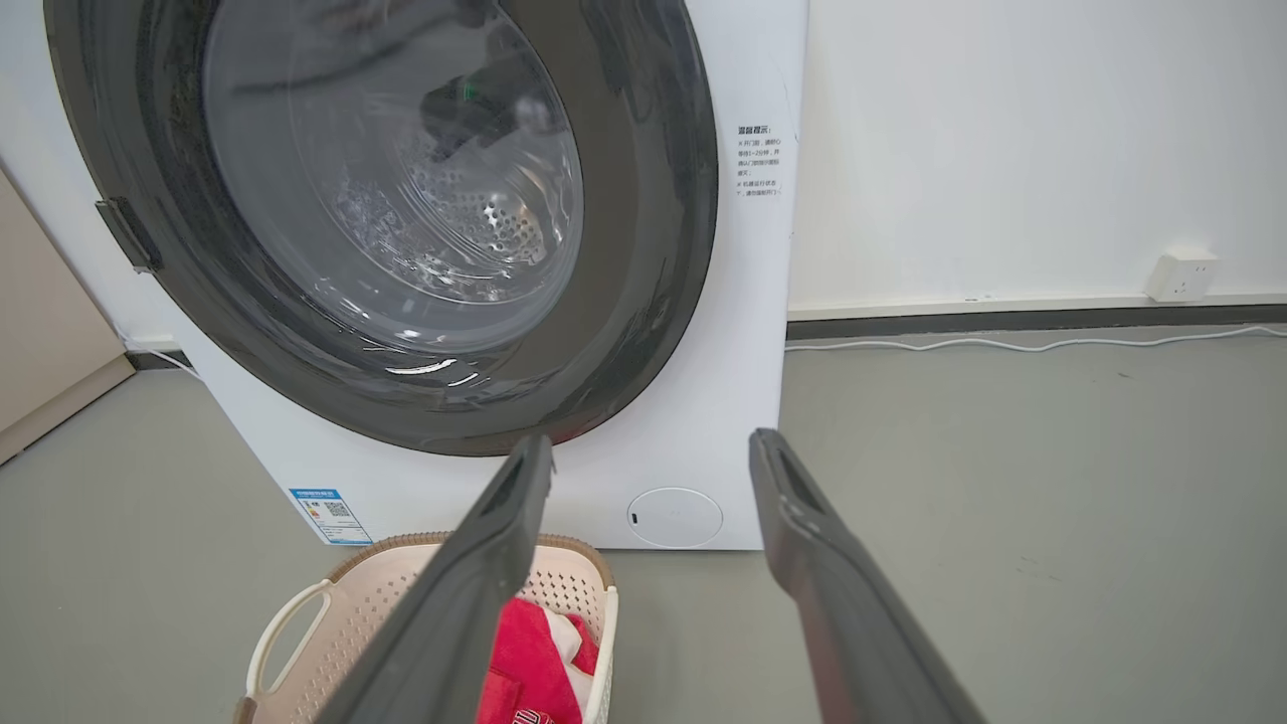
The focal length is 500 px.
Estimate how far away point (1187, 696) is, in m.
0.42
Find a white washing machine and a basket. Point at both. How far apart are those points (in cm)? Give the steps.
White washing machine: pixel (448, 194), depth ≈ 40.3 cm
Basket: pixel (569, 586), depth ≈ 52.3 cm
Offset across the image ≈ 38.4 cm
Depth offset = 52.3 − 40.3 = 12.0 cm
Straight-line distance = √(offset across the image² + depth offset²) = √(38.4² + 12.0²) = 40.2 cm
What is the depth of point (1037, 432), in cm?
69.1
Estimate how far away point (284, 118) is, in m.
0.37
